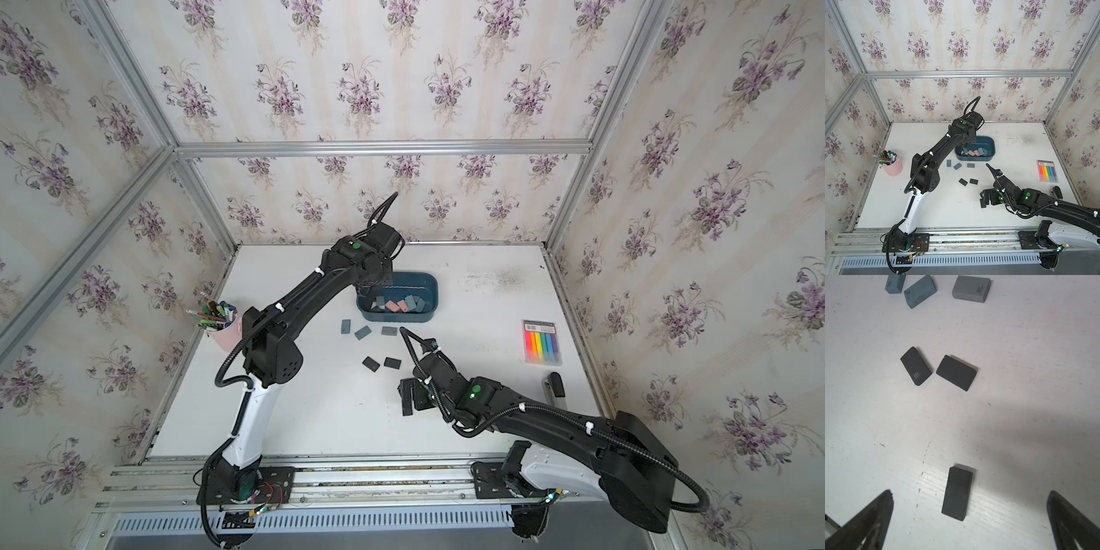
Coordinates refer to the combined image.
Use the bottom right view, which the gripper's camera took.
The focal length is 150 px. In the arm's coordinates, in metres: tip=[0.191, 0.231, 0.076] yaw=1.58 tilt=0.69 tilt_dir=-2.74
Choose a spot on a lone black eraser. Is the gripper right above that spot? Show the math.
Lone black eraser: pixel (957, 494)
Going straight down, the gripper lands at: (988, 474)
Error right in the image ≈ -0.031 m
Error up in the image ≈ -0.019 m
Image right, in the arm's axes = (cos(yaw), sin(yaw)) = (cos(1.58), sin(1.58)) = (-0.009, 1.000)
Image up, in the arm's axes = (-sin(yaw), cos(yaw)) = (-1.000, -0.009)
Move = error right × image right + error up × image up = -0.031 × (-0.009, 1.000) + (-0.019) × (-1.000, -0.009) = (0.019, -0.031) m
Target = tip + move = (0.191, 0.231) + (0.019, -0.031) = (0.210, 0.200) m
Length of the move = √(0.019² + (-0.031)²) = 0.036 m
Lined up (within 0.02 m)? 0.036 ≥ 0.02, so no
